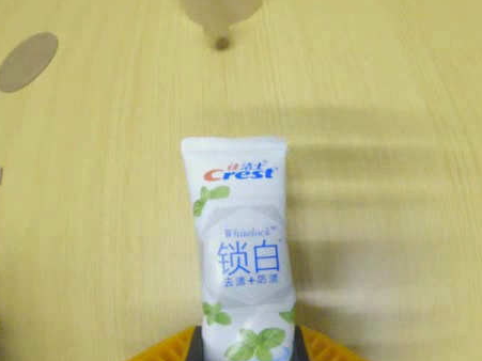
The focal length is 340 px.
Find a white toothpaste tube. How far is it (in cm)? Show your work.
Location: (238, 240)
Opposite edges: (201, 297), (294, 291)
Size in the image = sqrt((294 - 201)^2 + (297 - 291)^2) = 93 px
Actual size: about 3.3 cm
Depth = focal length * actual size / size in the image = 340 * 3.3 / 93 = 12.1 cm
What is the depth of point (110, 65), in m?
0.305
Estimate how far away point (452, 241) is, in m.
0.209
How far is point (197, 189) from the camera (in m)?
0.125
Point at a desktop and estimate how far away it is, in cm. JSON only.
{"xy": [469, 166], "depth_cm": 22.6}
